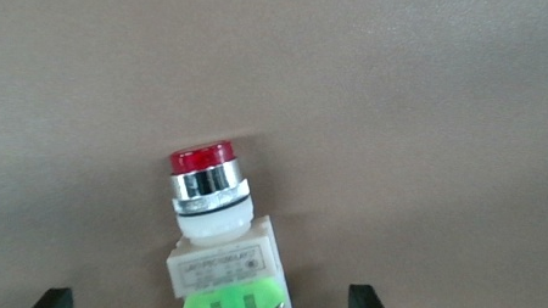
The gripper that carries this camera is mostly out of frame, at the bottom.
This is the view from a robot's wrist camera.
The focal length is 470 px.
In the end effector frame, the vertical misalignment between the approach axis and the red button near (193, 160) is 5 cm up.
